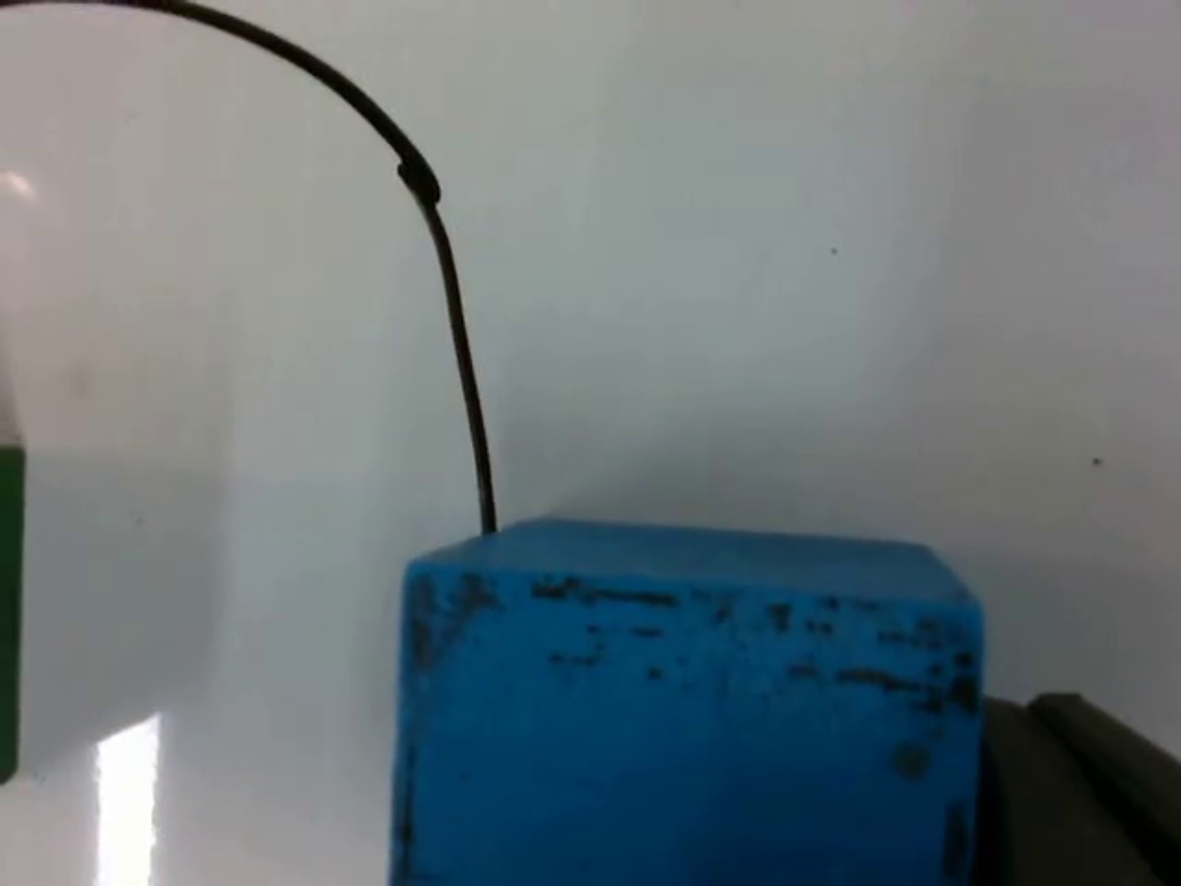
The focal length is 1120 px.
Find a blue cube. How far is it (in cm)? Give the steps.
Location: (646, 706)
Edges: (401, 703), (980, 703)
Span in the image = 980 − 401 = 579 px
True span ≈ 5.0 cm
Depth = focal length × true span / span in the image = 1120 × 5.0 / 579 = 9.7 cm
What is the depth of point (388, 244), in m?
0.153
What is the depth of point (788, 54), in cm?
14.3
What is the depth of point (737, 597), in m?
0.096
